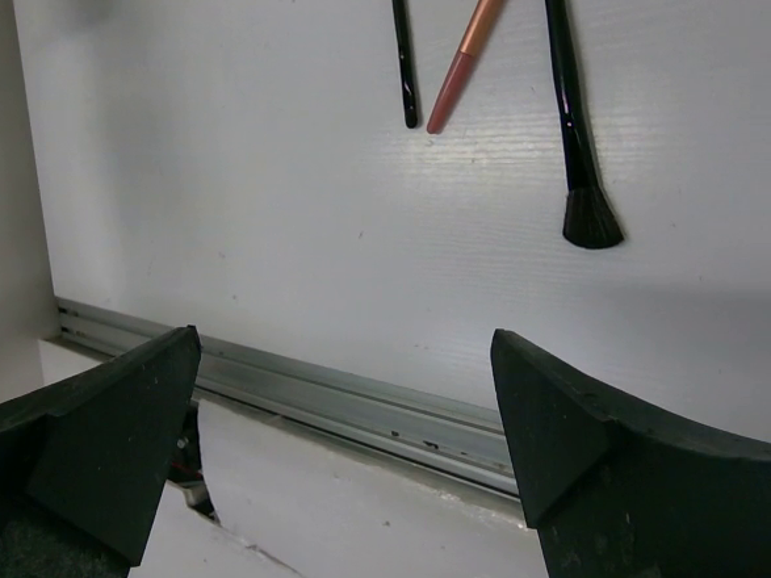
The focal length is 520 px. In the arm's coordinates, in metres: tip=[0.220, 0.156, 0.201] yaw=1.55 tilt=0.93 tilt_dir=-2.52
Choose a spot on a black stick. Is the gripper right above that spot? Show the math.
Black stick: pixel (402, 41)
Spot straight below the gripper: (560, 265)
Gap right in the picture ≈ -0.103 m
Gap up in the picture ≈ 0.133 m
Picture right, in the arm's axes = (cos(yaw), sin(yaw)) = (cos(1.55), sin(1.55)) = (0.021, 1.000)
Picture up, in the arm's axes = (-sin(yaw), cos(yaw)) = (-1.000, 0.021)
Move = gap right × picture right + gap up × picture up = -0.103 × (0.021, 1.000) + 0.133 × (-1.000, 0.021) = (-0.135, -0.100) m
Target = tip + move = (0.220, 0.156) + (-0.135, -0.100) = (0.085, 0.056) m
Distance to move = √((-0.135)² + (-0.100)²) = 0.168 m
Lined up (within 0.02 m)? 0.168 ≥ 0.02, so no
